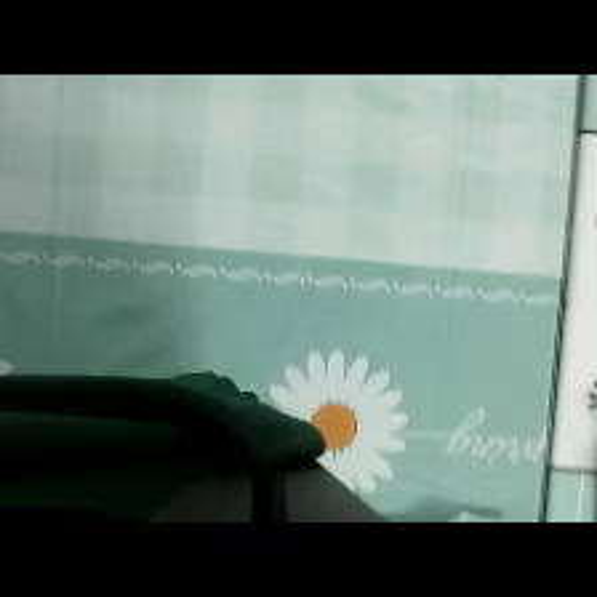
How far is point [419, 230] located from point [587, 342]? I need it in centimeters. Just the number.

17.5

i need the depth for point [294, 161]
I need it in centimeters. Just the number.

50.3

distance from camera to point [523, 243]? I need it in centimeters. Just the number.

52.0

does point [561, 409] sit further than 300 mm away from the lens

Yes.

